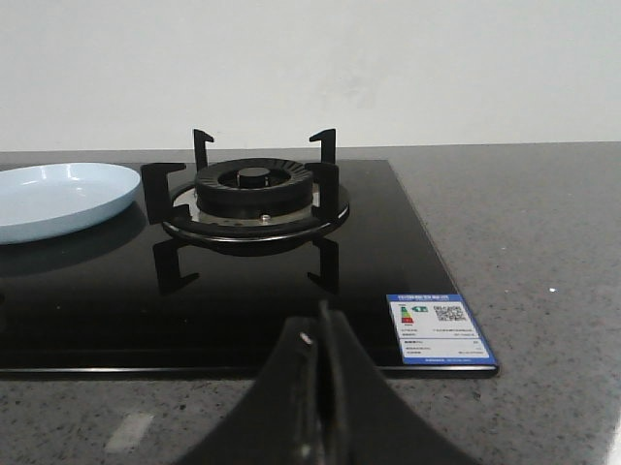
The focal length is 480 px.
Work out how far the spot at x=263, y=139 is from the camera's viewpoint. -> 72.3 cm
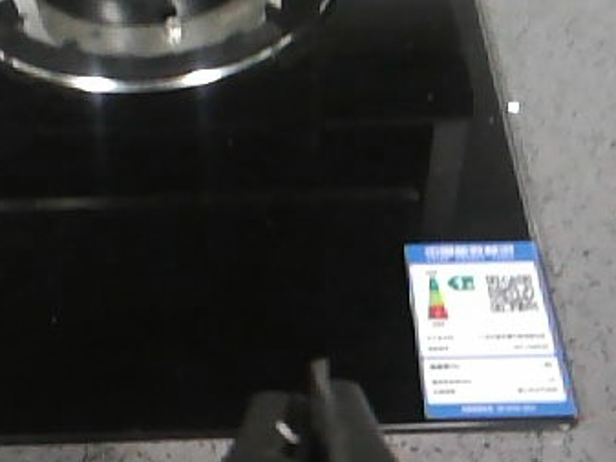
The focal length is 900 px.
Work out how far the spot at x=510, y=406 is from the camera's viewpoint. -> 27.9 cm
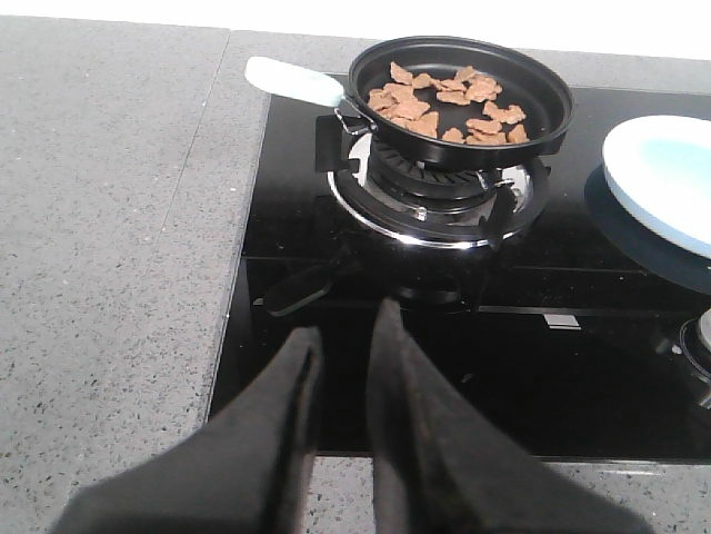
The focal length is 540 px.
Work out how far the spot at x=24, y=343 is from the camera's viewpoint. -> 32.3 cm
